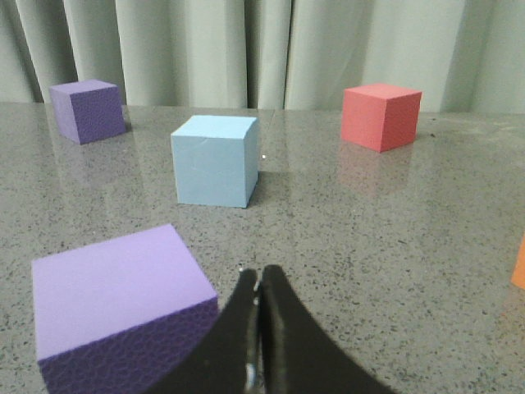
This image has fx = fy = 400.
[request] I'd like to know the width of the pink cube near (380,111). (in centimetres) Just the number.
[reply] 8.3
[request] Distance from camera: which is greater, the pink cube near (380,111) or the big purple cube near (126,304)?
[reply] pink cube
